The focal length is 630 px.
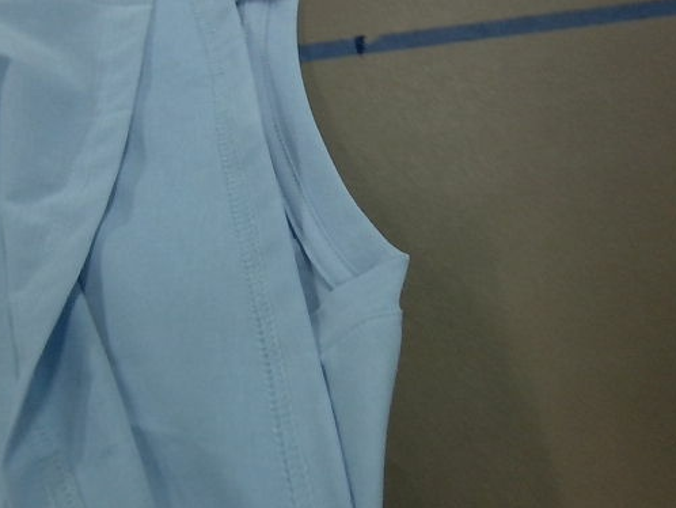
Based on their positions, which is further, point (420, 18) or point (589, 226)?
point (420, 18)

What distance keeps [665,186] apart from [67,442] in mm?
244

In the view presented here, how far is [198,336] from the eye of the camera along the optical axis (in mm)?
214

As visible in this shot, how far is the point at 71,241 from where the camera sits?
9.25 inches

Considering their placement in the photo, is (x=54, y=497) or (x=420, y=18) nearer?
(x=54, y=497)

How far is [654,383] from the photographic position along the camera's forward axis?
0.726 feet

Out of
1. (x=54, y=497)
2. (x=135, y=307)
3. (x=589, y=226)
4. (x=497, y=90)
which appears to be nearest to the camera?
(x=54, y=497)

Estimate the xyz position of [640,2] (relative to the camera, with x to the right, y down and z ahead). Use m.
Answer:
(0.139, -0.116, 0.296)

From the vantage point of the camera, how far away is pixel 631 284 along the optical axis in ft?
0.78

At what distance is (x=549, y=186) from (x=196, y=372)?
155 mm

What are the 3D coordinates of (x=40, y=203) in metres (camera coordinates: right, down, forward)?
(-0.117, -0.020, 0.243)

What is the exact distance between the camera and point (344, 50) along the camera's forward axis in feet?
0.94

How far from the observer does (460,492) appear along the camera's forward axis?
0.21 metres

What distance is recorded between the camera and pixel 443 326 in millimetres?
231

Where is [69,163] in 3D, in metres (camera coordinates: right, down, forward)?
(-0.108, -0.036, 0.250)

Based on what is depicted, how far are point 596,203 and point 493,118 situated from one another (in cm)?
5.5

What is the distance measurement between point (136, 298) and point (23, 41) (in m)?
0.13

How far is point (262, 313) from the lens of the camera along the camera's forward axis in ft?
0.69

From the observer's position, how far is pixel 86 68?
26.5 centimetres

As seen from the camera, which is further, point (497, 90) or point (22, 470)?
point (497, 90)

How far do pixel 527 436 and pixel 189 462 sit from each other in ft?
0.37

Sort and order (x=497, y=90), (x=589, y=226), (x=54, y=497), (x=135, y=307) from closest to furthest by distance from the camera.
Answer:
(x=54, y=497), (x=135, y=307), (x=589, y=226), (x=497, y=90)

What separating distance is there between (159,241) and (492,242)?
0.416 ft
